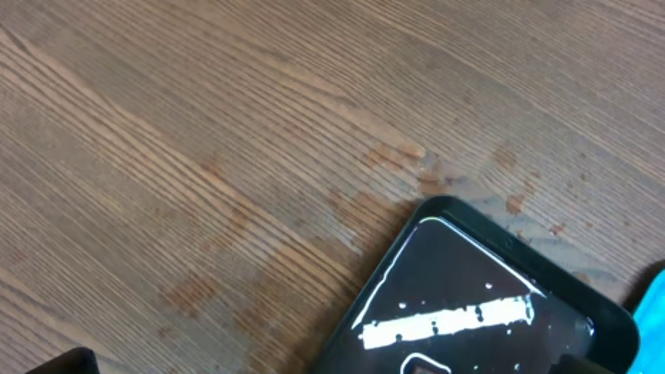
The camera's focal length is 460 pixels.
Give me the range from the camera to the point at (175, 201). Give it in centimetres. about 38.0 centimetres
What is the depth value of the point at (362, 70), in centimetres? about 41.2 centimetres
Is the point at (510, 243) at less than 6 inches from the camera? no
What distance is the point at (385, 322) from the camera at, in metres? about 0.358 metres
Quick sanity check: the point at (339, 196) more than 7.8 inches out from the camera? yes
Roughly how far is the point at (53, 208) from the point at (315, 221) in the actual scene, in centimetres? about 21.7 centimetres
